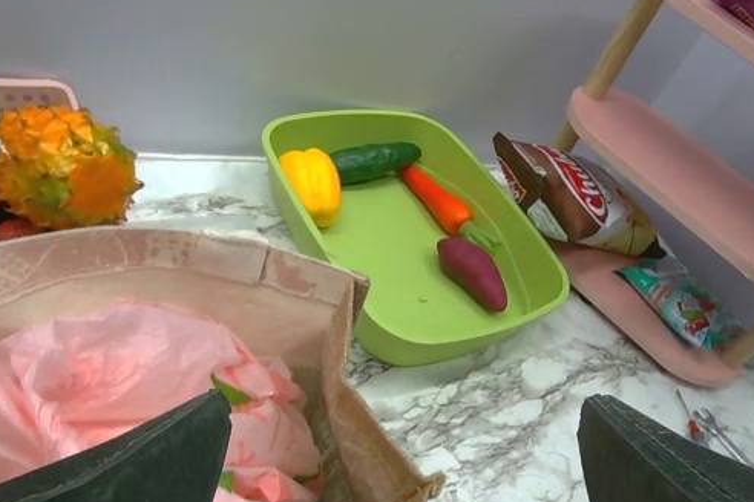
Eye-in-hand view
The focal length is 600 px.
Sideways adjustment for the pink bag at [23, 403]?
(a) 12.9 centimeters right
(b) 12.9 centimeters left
b

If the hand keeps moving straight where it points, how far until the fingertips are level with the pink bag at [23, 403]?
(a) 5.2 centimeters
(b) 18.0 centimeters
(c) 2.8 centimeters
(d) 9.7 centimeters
c

